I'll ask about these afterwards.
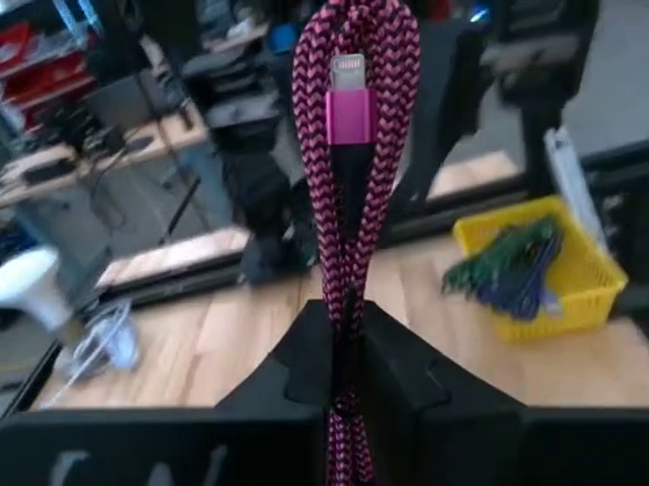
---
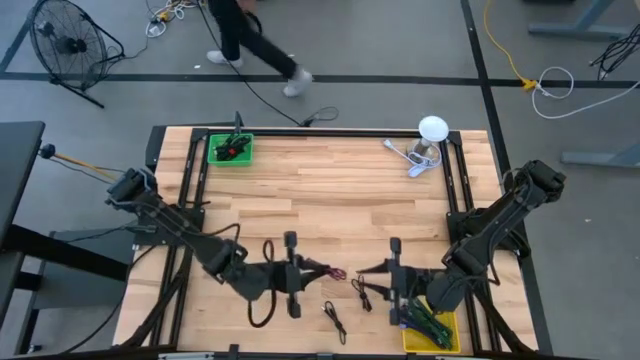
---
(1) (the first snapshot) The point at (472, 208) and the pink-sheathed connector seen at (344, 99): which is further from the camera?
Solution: the point at (472, 208)
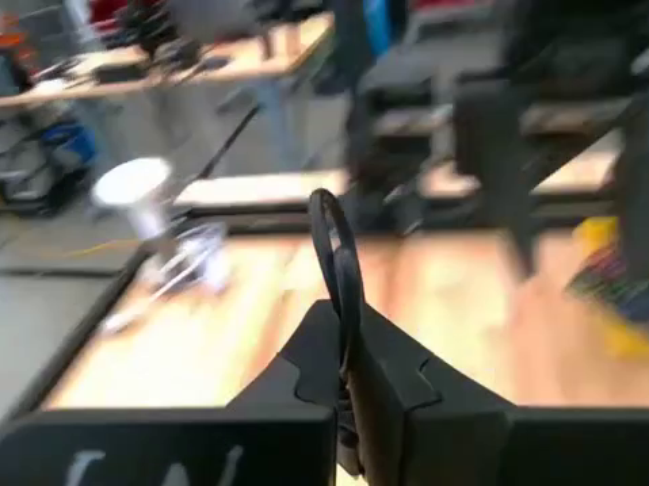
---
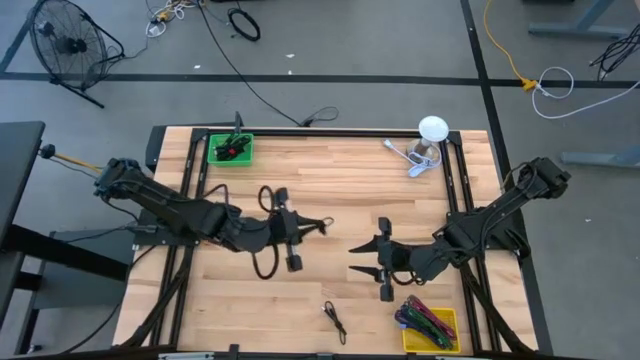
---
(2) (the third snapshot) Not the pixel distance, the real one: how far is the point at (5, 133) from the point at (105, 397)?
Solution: approximately 2.726 meters
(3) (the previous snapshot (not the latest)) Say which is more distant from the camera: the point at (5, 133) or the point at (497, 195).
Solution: the point at (5, 133)
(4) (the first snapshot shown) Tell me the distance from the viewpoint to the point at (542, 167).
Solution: approximately 0.521 meters
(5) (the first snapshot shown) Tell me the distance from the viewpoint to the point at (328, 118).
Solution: approximately 0.086 meters
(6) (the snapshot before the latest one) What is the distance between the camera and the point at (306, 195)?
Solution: approximately 0.742 meters
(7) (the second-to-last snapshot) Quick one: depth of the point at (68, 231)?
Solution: approximately 2.537 meters
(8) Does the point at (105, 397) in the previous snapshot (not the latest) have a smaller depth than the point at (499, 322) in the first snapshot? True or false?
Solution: false
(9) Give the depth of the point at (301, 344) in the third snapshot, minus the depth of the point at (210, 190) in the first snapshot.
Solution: -2.111 meters
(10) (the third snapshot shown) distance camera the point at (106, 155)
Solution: approximately 2.691 meters
